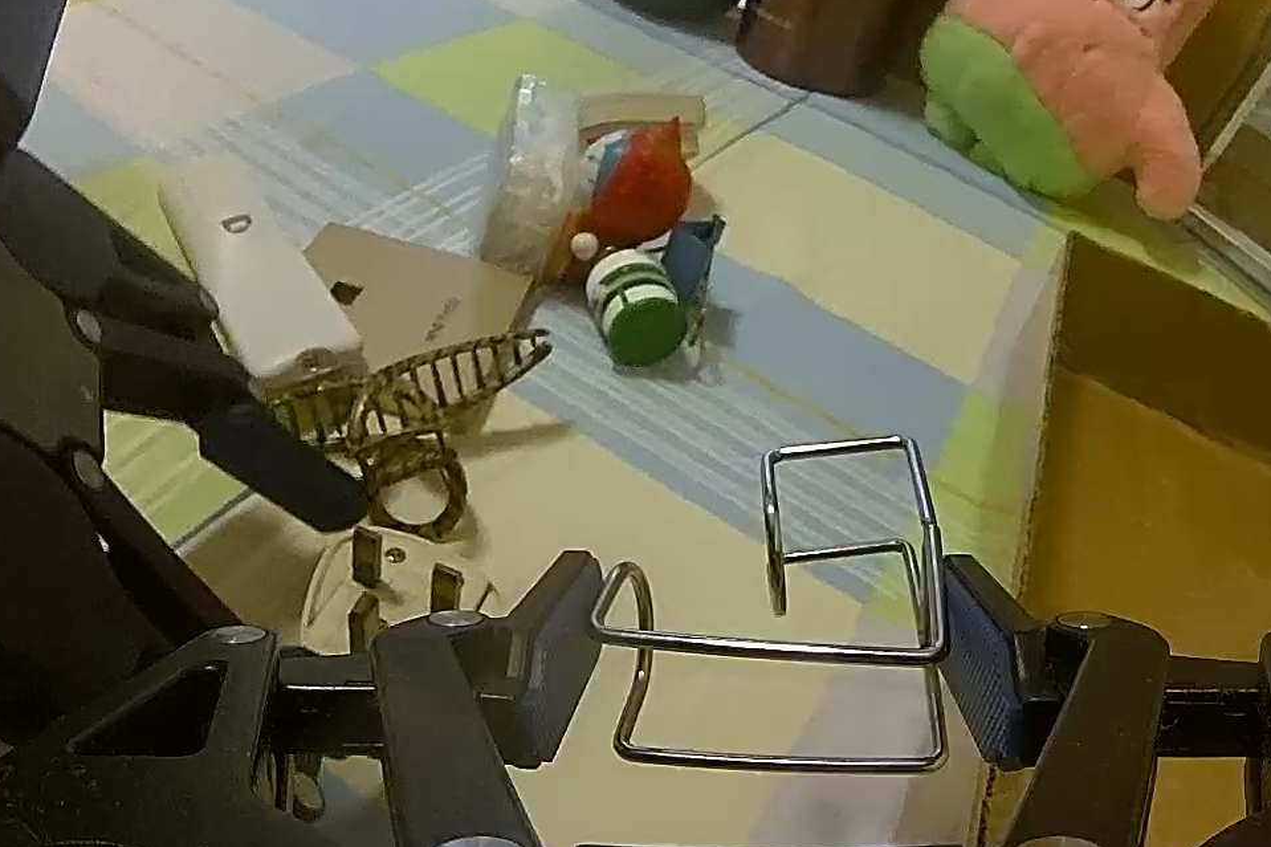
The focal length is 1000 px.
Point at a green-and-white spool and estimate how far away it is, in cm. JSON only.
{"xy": [634, 302], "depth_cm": 34.7}
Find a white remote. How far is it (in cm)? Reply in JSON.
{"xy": [280, 314], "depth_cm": 29.4}
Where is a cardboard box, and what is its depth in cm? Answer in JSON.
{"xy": [1193, 507], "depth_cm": 38.9}
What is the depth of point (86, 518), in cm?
13.0
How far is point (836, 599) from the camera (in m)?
0.298
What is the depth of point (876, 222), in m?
0.520
